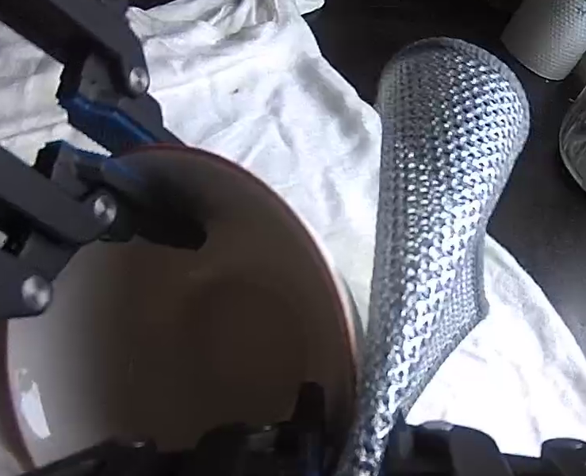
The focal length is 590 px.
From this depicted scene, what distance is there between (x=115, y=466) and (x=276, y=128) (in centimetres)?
23.5

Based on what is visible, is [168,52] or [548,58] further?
[548,58]

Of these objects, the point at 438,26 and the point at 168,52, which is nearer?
the point at 168,52

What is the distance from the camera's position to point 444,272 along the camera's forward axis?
116 mm

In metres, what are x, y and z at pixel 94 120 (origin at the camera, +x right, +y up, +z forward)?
(-0.051, 0.030, 0.145)

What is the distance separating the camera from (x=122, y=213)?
5.61 inches

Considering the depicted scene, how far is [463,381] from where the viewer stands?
0.774ft

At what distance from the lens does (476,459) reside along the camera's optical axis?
0.082 m

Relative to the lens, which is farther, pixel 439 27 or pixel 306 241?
pixel 439 27

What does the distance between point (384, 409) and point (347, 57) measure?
0.293 m

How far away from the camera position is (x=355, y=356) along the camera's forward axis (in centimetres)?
11.5

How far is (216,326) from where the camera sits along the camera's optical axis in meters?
0.150

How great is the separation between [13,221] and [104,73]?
4.9cm

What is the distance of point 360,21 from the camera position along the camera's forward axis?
0.393 metres

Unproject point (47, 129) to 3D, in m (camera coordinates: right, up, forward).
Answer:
(-0.110, 0.048, 0.245)

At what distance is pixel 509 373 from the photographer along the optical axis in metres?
0.245

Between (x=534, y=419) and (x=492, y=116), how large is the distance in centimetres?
16.0

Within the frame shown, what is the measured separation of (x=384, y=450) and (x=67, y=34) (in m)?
0.116

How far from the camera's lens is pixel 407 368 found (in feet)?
0.353

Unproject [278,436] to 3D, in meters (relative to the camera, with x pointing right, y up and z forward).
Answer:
(-0.003, -0.034, 0.097)

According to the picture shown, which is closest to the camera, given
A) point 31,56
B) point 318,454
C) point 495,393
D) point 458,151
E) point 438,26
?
point 318,454

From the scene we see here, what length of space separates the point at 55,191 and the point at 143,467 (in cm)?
6.2

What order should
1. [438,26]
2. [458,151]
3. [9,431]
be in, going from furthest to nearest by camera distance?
[438,26] → [9,431] → [458,151]
